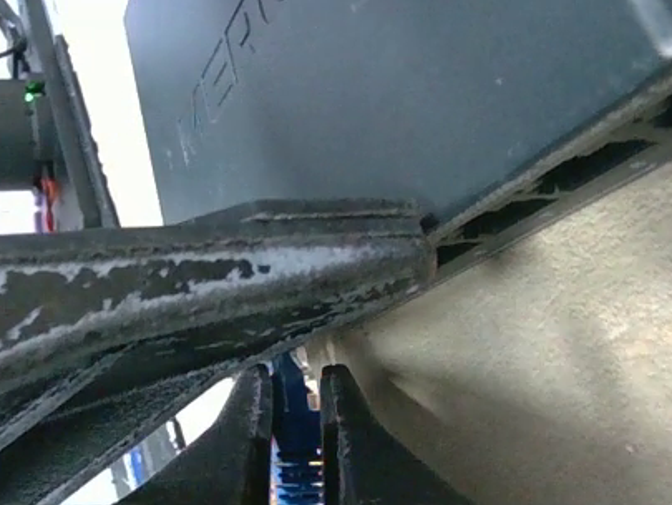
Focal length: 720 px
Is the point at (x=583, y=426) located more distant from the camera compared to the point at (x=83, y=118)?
no

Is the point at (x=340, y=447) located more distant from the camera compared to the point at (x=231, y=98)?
no

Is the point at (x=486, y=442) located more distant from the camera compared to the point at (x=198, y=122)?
no

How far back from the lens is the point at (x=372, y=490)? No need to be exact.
81 mm

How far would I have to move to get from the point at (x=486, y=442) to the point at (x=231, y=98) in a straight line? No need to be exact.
75 mm

